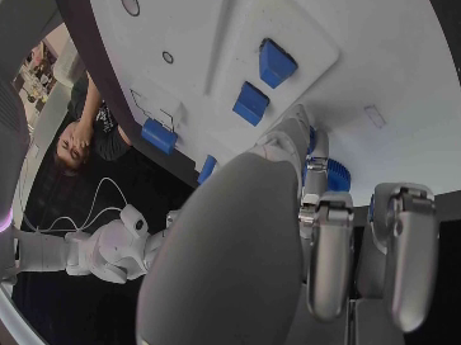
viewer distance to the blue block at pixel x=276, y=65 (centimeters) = 8.5
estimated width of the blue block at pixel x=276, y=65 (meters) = 0.018
